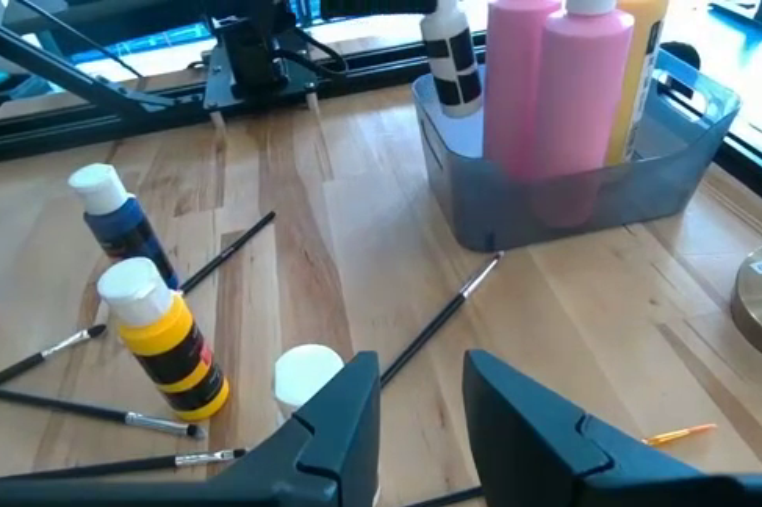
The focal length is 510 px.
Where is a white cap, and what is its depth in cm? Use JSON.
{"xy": [132, 288], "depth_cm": 22.7}
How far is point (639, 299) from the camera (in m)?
0.317
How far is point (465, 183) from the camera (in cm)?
32.5
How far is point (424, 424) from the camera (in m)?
0.271
